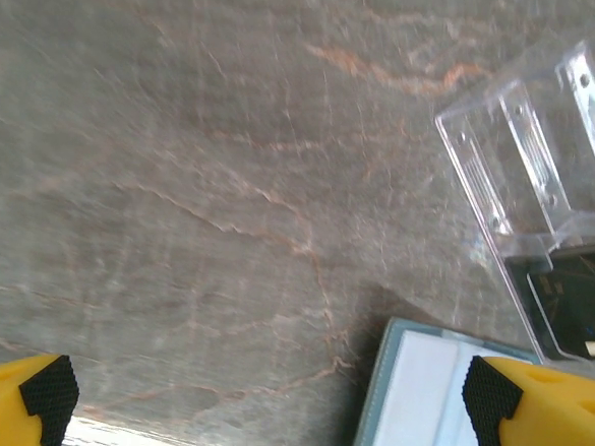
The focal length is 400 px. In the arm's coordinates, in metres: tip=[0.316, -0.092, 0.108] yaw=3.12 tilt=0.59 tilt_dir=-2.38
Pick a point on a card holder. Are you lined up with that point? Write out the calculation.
Card holder: at (417, 409)
Going straight down, the gripper lands at: (179, 295)
Offset right in the picture ≈ 0.129 m
Offset up in the picture ≈ -0.077 m
Picture right, in the arm's axes = (cos(yaw), sin(yaw)) = (cos(3.12), sin(3.12)) = (-1.000, 0.022)
Picture up, in the arm's axes = (-sin(yaw), cos(yaw)) = (-0.022, -1.000)
Move = offset right * picture right + offset up * picture up = 0.129 * (-1.000, 0.022) + (-0.077) * (-0.022, -1.000) = (-0.127, 0.080) m
New position = tip + move = (0.316, -0.092) + (-0.127, 0.080) = (0.189, -0.012) m
Length of the move = sqrt((-0.127)^2 + 0.080^2) = 0.150 m
Lined up (within 0.02 m)? 0.150 >= 0.02, so no
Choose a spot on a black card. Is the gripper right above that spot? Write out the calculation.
Black card: at (567, 298)
Going straight down, the gripper lands at: (179, 295)
Offset right in the picture ≈ 0.233 m
Offset up in the picture ≈ -0.021 m
Picture right, in the arm's axes = (cos(yaw), sin(yaw)) = (cos(3.12), sin(3.12)) = (-1.000, 0.022)
Picture up, in the arm's axes = (-sin(yaw), cos(yaw)) = (-0.022, -1.000)
Move = offset right * picture right + offset up * picture up = 0.233 * (-1.000, 0.022) + (-0.021) * (-0.022, -1.000) = (-0.233, 0.026) m
New position = tip + move = (0.316, -0.092) + (-0.233, 0.026) = (0.083, -0.066) m
Length of the move = sqrt((-0.233)^2 + 0.026^2) = 0.234 m
Lined up (within 0.02 m)? 0.234 >= 0.02, so no
